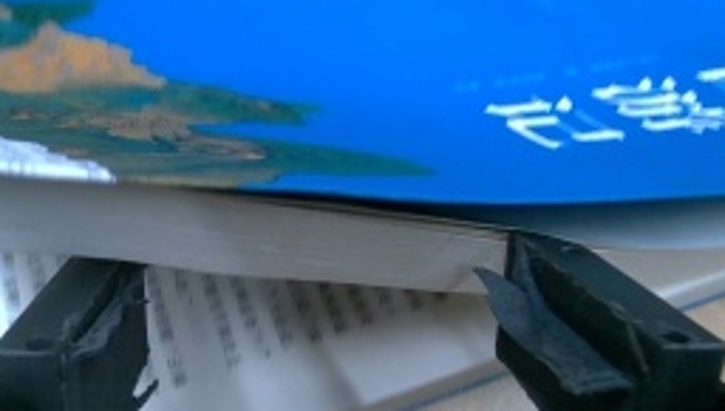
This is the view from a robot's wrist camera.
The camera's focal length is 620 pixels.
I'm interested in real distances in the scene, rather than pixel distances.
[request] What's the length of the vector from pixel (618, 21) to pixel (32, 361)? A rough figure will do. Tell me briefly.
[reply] roughly 18 centimetres
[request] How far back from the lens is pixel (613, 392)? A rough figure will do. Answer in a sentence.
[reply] I'd say 7 centimetres.
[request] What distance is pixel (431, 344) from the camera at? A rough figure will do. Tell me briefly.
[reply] Estimated at 16 centimetres.
